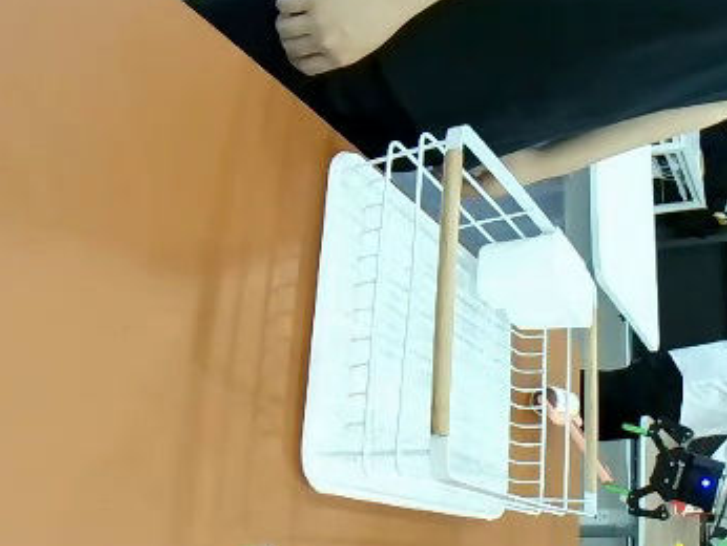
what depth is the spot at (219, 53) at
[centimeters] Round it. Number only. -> 57
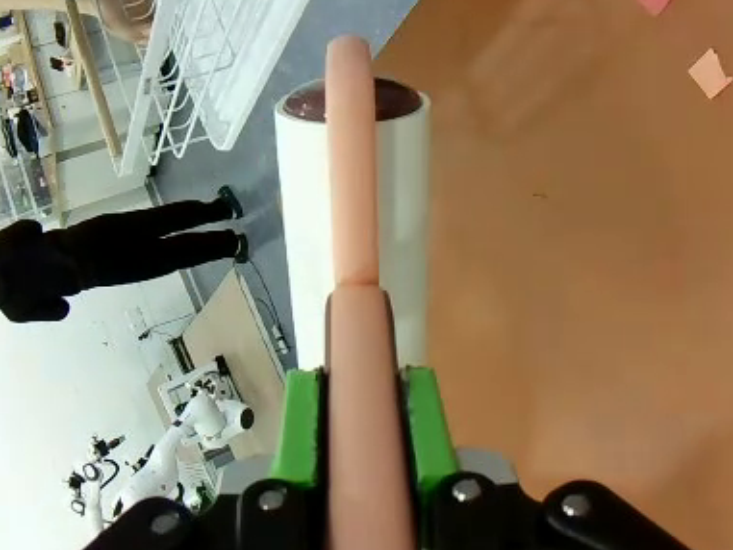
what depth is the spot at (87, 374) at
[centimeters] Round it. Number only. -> 500
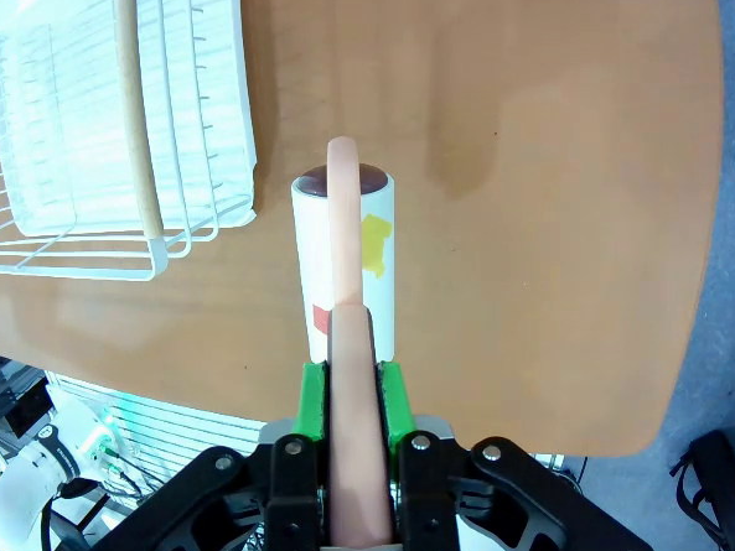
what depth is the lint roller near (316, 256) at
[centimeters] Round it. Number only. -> 19
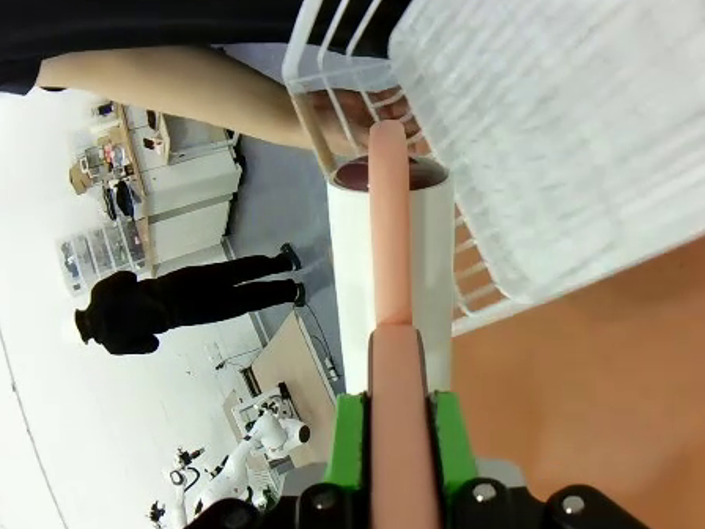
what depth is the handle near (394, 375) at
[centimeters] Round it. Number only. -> 15
